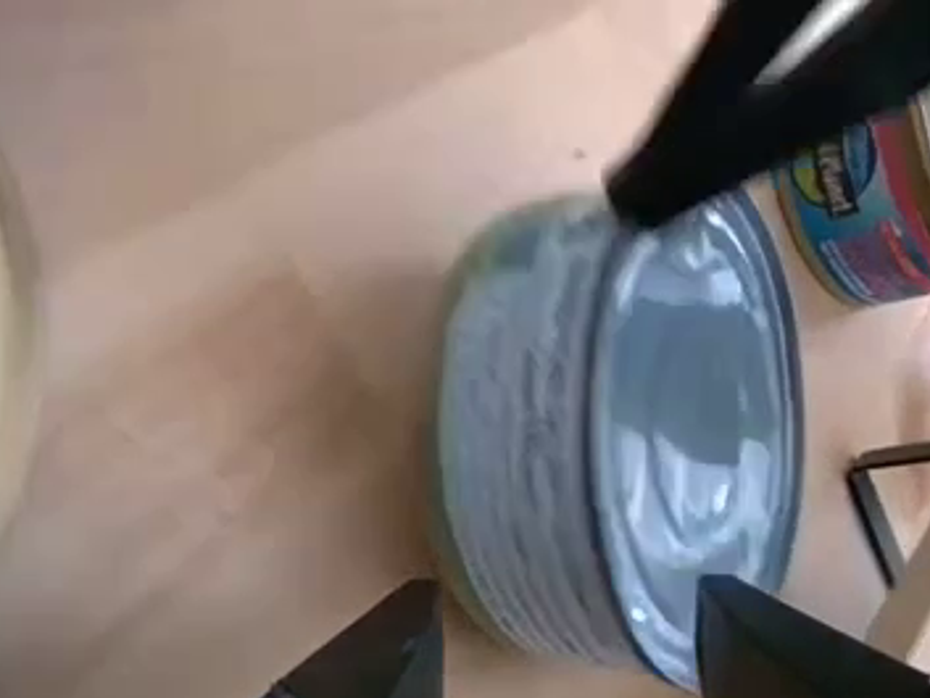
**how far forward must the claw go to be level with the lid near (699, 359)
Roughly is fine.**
0.05 m

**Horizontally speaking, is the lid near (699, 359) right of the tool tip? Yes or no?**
yes

